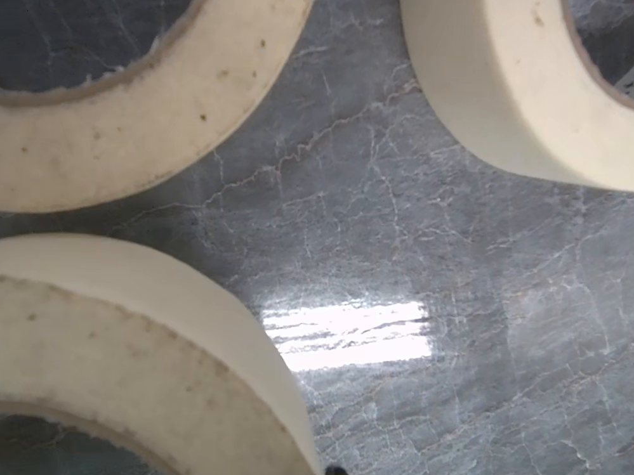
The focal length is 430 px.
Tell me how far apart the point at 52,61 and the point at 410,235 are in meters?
0.113

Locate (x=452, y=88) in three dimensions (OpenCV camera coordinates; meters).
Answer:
(0.036, -0.037, 0.120)

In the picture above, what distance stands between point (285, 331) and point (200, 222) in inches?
1.72

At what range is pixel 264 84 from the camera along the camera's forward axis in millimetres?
86

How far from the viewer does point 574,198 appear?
6.31 inches

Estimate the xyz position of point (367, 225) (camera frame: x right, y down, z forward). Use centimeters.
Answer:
(1.5, -0.3, 13.8)

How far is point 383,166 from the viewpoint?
13.5 cm

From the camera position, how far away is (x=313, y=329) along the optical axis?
141 mm

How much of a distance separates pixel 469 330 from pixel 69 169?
139 mm

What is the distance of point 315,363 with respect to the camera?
0.474ft

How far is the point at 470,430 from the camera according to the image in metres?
0.172

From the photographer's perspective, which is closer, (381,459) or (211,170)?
(211,170)

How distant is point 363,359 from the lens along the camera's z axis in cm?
15.0

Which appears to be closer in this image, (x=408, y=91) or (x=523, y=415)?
(x=408, y=91)

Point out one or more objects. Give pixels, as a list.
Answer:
- held roll [23, 348]

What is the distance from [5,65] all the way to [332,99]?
8.5 centimetres

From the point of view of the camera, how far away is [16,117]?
0.239 ft

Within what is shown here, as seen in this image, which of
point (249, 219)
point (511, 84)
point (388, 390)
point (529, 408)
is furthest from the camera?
point (529, 408)
